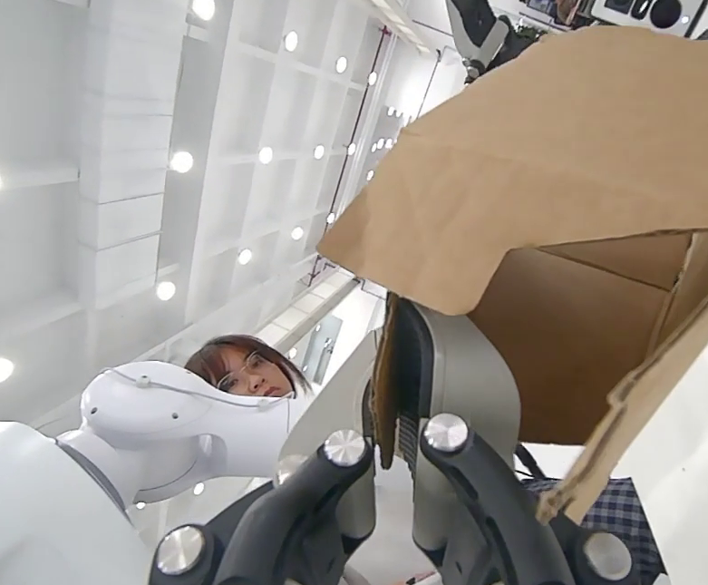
Between the surface at (260, 28) and the surface at (357, 417), which is further from where the shot was taken? Tell me briefly. I'd go with the surface at (260, 28).
Compute the depth of the carton at (596, 157) in camera coordinates. Report lengths in feet. Tell me briefly. 0.3 feet, roughly.
